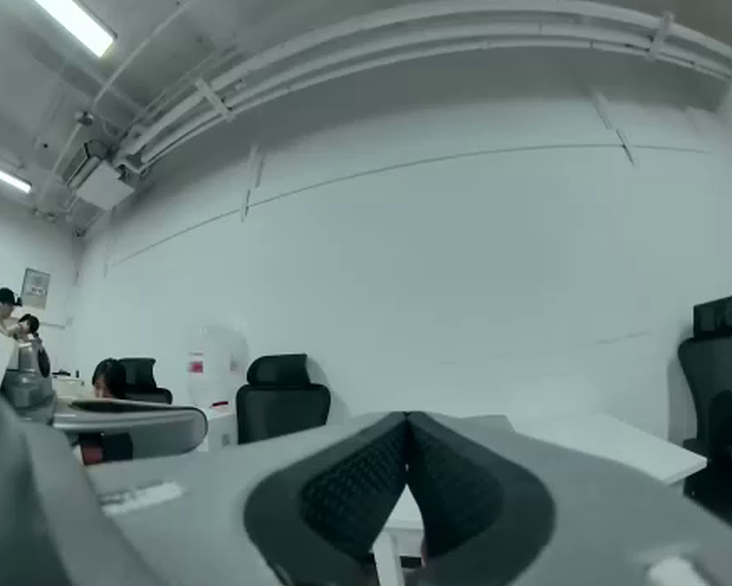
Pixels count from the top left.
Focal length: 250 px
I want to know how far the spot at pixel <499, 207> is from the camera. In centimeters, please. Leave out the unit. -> 111.3
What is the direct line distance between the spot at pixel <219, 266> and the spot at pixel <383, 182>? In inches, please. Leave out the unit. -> 48.4
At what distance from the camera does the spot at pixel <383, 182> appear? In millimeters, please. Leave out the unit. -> 1369
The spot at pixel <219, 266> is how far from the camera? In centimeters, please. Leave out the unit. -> 166.9
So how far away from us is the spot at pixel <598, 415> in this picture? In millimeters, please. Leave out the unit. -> 733
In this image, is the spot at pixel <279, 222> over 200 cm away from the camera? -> no
